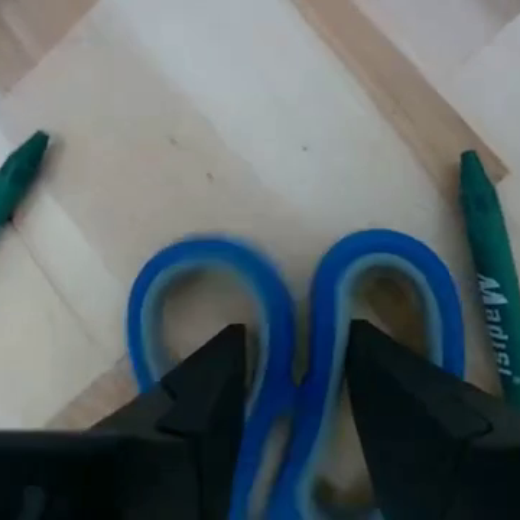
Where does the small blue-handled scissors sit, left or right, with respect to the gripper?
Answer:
right
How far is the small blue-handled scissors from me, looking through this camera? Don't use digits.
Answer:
nine centimetres
